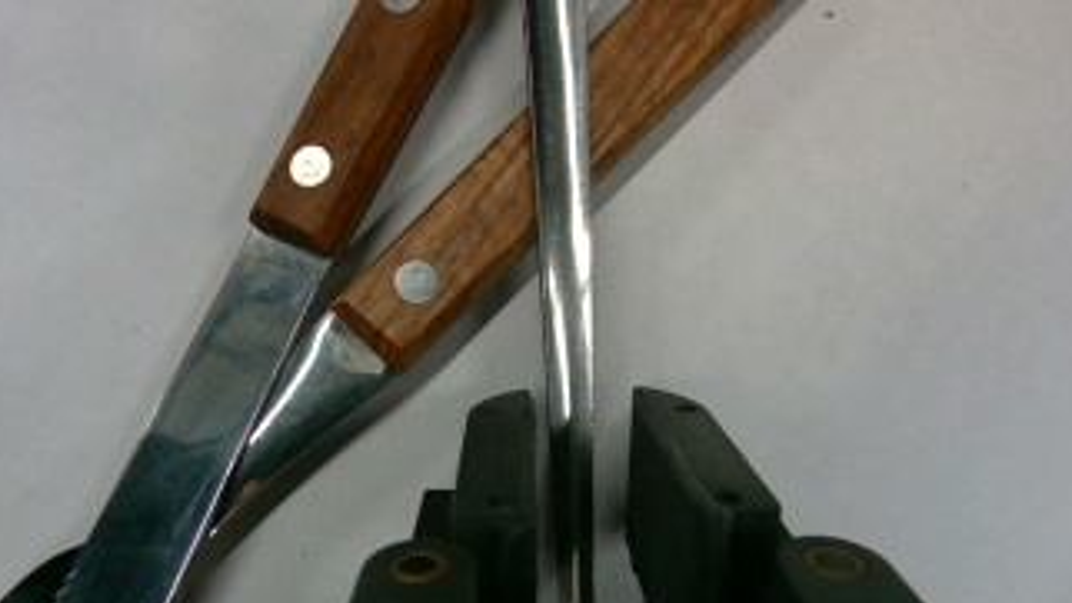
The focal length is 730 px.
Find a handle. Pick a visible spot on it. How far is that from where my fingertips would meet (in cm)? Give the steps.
Where the fingertips would meet: pixel (583, 448), depth ≈ 11.4 cm
Handle: pixel (397, 41), depth ≈ 9.8 cm
Ahead = object depth - fingertip depth = 9.8 - 11.4 = -1.6 cm
Right of the fingertips ≈ -2.7 cm
Down from the fingertips ≈ -5.7 cm
Distance = √(ahead² + right² + down²) = √((-1.6)² + (-2.7)² + (-5.7)²) = 6.5 cm
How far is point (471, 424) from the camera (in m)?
0.086
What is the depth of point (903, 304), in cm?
11.7
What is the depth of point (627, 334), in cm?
11.3
